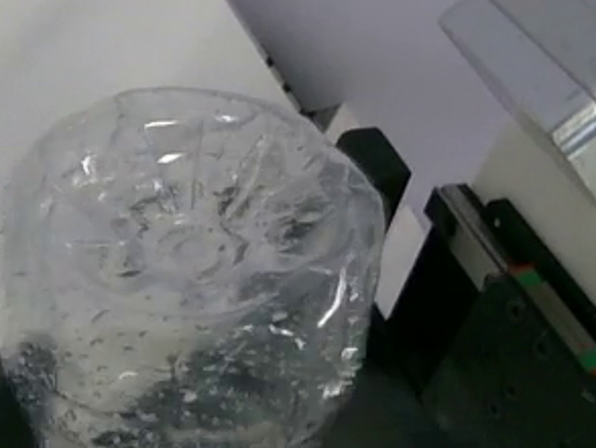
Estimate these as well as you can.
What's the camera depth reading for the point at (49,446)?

116 millimetres

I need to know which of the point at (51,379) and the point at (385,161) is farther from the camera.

the point at (385,161)

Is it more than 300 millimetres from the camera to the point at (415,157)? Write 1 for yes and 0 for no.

1

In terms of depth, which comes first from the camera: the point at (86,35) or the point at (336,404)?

the point at (336,404)

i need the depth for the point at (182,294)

117 millimetres

